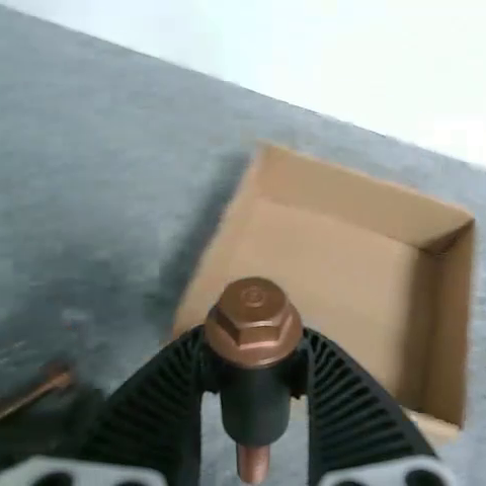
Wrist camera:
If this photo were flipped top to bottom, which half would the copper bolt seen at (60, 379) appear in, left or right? left
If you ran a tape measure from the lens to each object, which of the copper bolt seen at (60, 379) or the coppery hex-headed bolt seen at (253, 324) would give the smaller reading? the coppery hex-headed bolt
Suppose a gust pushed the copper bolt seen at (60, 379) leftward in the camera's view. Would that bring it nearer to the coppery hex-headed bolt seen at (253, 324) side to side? no
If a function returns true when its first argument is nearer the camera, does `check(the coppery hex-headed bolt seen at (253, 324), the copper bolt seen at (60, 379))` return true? yes
